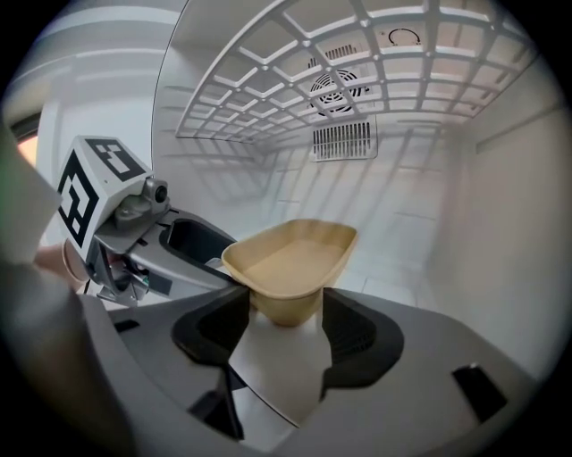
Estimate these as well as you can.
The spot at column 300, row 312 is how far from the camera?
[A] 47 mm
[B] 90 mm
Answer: B
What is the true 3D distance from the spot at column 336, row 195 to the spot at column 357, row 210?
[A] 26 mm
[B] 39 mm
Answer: B
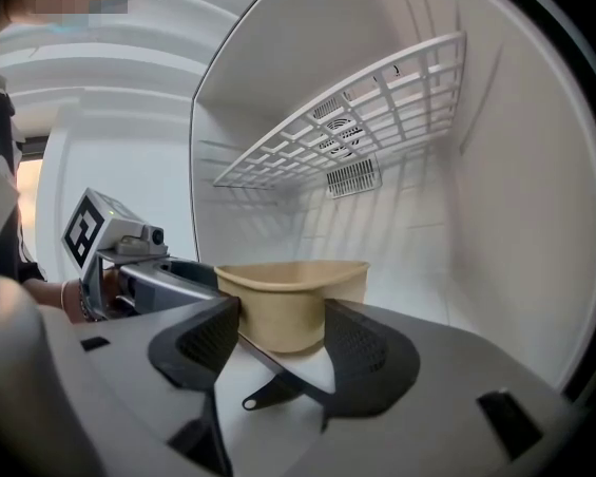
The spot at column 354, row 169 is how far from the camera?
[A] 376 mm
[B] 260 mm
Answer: B
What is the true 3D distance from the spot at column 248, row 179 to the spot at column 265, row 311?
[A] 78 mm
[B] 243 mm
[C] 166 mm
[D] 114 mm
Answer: B
